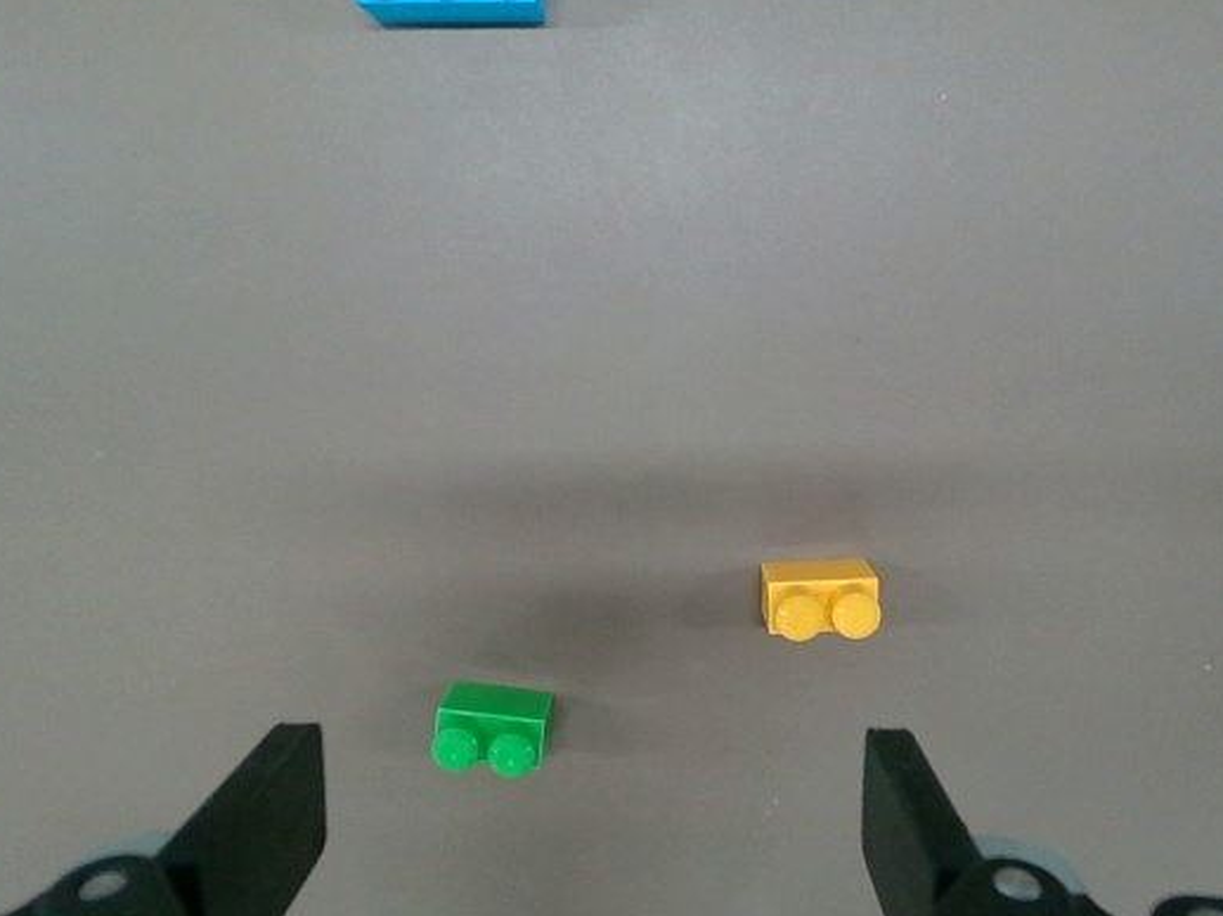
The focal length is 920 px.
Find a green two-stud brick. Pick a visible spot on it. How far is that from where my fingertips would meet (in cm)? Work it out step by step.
Where the fingertips would meet: at (598, 747), depth ≈ 16.4 cm
Green two-stud brick: at (488, 723), depth ≈ 52.5 cm
Ahead = object depth - fingertip depth = 52.5 - 16.4 = 36.1 cm
Right of the fingertips ≈ -8.6 cm
Down from the fingertips ≈ 12.3 cm
Straight-line distance = √(ahead² + right² + down²) = √(36.1² + (-8.6)² + 12.3²) = 39.1 cm
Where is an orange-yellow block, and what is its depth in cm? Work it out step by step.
Pixel: (814, 597)
Edges: (762, 602), (878, 597)
Size in the image = √((878 - 762)² + (602 - 597)²) = 116 px
Physical size ≈ 6.4 cm
Depth = focal length × physical size / size in the image = 920 × 6.4 / 116 = 50.8 cm
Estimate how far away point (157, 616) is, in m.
0.557
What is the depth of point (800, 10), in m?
0.505
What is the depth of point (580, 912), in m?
0.584
